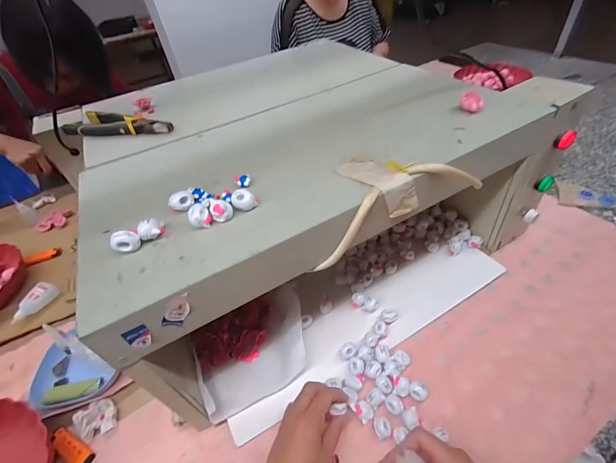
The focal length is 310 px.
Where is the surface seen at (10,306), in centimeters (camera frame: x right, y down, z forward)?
(-63.4, 16.0, 66.3)

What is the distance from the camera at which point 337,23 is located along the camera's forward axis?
1.19 metres

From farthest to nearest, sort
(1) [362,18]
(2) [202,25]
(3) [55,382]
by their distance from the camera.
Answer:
(2) [202,25] → (1) [362,18] → (3) [55,382]

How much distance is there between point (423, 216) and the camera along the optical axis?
626mm

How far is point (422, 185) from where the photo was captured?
35.7 centimetres

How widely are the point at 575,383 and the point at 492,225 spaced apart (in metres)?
0.26

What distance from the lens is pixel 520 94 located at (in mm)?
454

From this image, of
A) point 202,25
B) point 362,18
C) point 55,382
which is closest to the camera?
point 55,382

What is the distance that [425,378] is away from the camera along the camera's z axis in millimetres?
452

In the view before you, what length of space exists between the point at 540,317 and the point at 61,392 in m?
0.78

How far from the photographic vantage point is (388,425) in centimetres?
40.3

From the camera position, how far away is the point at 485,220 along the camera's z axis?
1.838 feet

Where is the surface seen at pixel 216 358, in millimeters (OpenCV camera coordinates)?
(-144, 199, 490)

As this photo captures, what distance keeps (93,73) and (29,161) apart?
29.8cm

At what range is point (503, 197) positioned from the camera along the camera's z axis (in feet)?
1.68

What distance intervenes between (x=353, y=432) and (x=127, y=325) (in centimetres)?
31.7

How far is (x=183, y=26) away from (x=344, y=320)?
1615 mm

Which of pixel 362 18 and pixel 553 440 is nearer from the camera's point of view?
pixel 553 440

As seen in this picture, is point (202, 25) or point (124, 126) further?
point (202, 25)

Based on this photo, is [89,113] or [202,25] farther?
[202,25]

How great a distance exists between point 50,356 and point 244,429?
14.48 inches

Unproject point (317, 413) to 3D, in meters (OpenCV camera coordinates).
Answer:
(0.011, 0.213, 0.364)

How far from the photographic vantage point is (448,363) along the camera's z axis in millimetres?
456
